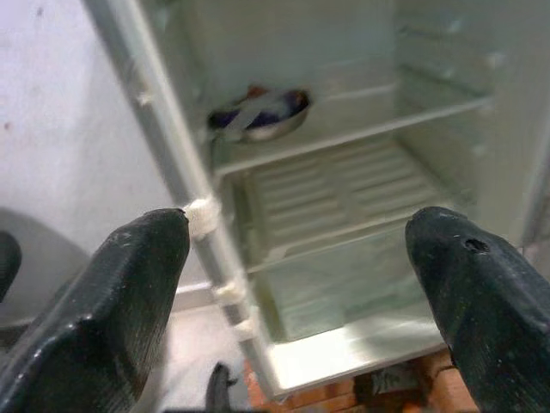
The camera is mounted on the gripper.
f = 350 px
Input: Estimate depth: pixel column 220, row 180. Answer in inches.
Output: 18.9 inches.
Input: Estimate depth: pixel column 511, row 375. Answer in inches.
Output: 2.4 inches.
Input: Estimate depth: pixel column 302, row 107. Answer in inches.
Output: 20.6 inches.
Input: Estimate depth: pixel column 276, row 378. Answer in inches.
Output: 25.6 inches.
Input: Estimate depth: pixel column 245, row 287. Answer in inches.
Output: 20.2 inches.
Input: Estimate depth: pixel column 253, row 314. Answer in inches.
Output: 21.0 inches.
